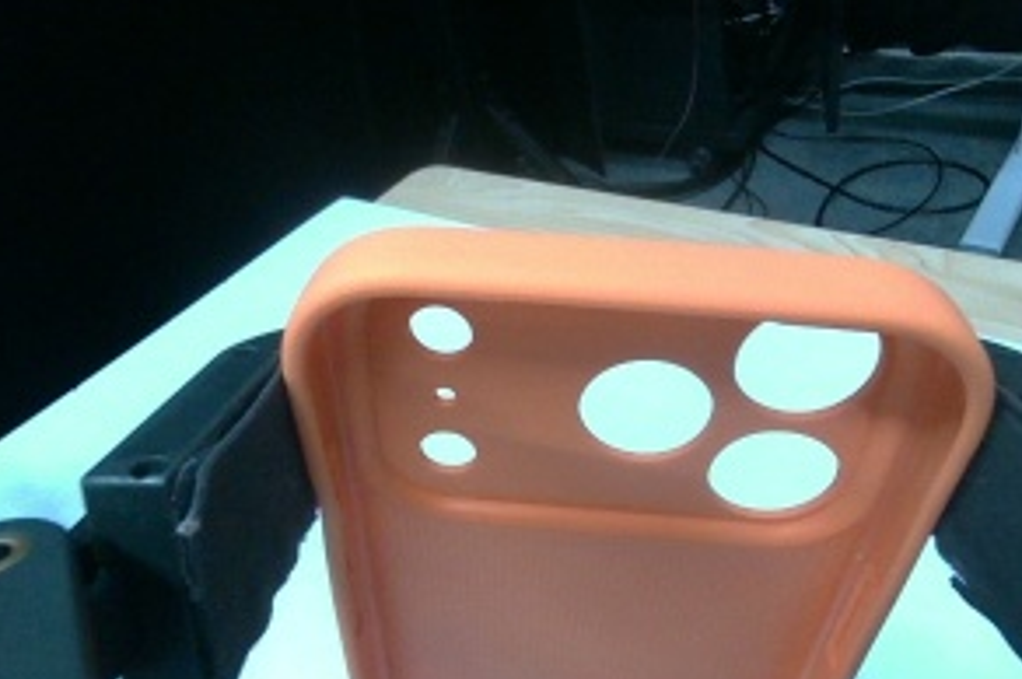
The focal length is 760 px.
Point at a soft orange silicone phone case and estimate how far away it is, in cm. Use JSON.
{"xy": [589, 607], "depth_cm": 10.2}
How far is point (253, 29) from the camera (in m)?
1.161
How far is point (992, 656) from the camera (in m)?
0.259
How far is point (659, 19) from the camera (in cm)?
150.0
